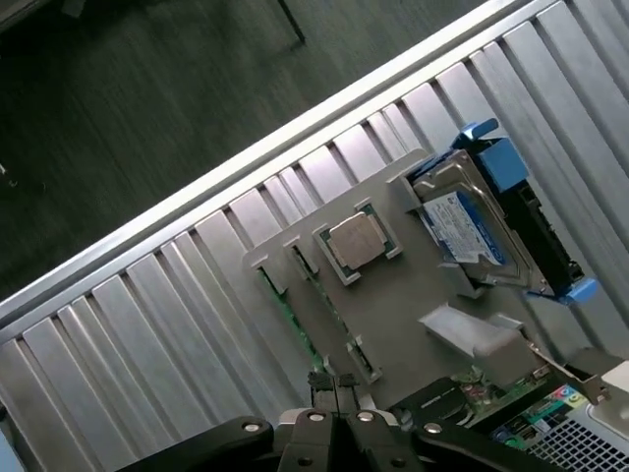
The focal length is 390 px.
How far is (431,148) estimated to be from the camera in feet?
1.25

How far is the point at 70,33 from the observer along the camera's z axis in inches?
48.69

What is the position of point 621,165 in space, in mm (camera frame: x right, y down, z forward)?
(309, -75, 383)

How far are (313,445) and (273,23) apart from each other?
4.532 ft

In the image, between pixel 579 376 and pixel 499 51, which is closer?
pixel 579 376

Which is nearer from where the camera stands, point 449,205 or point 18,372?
point 449,205

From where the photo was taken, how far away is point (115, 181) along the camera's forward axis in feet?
3.96

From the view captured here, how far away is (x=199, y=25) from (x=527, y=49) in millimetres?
1152

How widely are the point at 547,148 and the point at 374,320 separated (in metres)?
0.24

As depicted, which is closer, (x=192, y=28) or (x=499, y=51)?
(x=499, y=51)

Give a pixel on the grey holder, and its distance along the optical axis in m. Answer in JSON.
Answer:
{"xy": [413, 306], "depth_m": 0.369}

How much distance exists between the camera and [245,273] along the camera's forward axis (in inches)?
14.79

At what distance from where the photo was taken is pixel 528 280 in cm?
23.9

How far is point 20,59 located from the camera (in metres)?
1.23

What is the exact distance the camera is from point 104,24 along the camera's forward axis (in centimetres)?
123.8

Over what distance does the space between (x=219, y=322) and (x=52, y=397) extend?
0.18 m

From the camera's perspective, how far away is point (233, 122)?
1.22m

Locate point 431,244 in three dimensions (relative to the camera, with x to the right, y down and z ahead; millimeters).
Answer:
(113, 4, 371)
